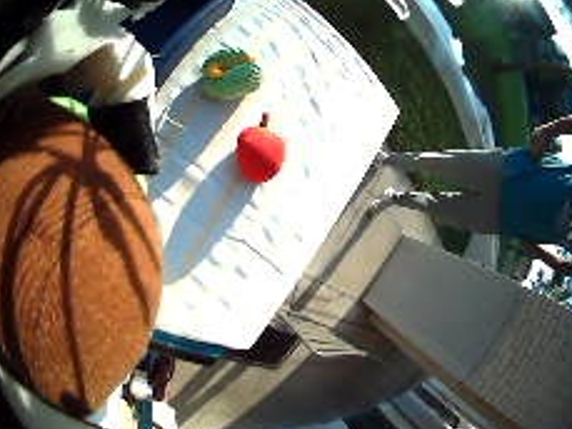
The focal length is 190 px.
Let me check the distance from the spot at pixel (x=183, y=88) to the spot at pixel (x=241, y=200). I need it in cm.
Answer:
20.7 centimeters.
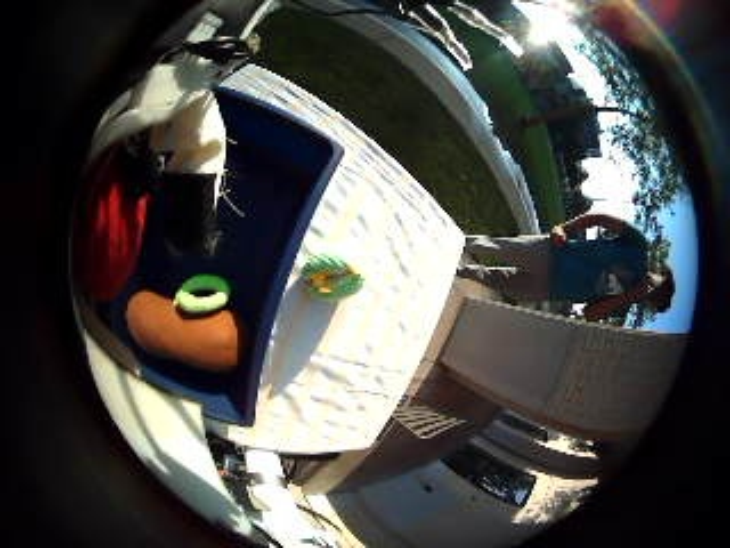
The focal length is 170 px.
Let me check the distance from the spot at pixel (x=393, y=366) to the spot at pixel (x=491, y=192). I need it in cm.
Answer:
255.2 centimeters.
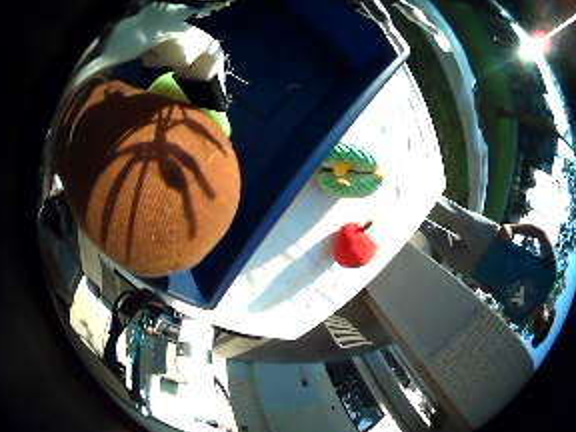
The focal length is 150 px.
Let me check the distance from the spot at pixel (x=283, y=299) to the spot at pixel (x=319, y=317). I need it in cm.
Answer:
16.9 centimeters.
